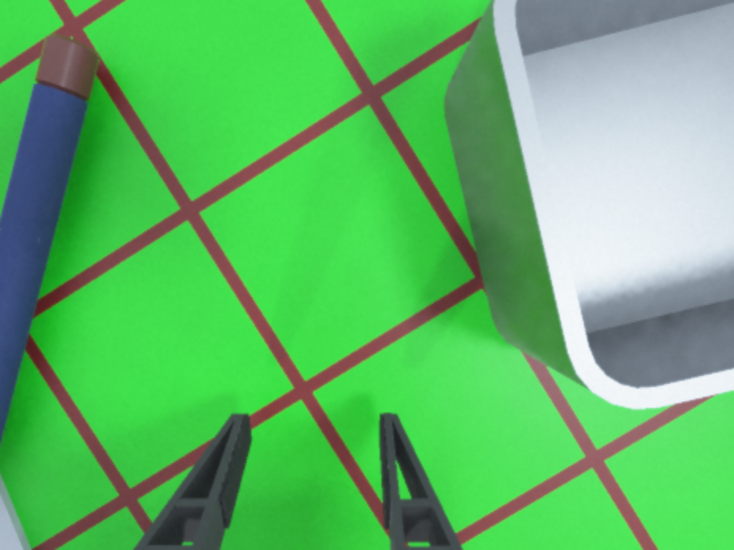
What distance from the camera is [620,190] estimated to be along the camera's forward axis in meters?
0.123

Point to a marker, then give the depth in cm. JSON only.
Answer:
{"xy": [16, 264], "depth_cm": 11.2}

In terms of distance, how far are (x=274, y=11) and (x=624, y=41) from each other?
0.283ft

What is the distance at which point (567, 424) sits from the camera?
0.128 metres

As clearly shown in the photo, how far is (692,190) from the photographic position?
0.123 meters

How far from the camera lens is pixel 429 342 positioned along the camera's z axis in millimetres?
127

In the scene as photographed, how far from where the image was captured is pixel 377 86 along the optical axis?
4.91 inches

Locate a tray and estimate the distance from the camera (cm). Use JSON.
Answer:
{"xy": [669, 149], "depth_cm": 12.3}

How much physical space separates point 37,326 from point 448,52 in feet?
0.418

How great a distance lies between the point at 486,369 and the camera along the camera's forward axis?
0.127m

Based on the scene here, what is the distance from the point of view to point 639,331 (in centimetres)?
11.5

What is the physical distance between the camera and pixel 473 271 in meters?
0.126

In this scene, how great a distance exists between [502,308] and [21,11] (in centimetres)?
14.1

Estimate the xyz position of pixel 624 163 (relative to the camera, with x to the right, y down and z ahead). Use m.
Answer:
(0.063, -0.027, 0.123)

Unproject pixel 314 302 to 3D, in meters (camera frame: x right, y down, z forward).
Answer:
(-0.014, 0.007, 0.126)
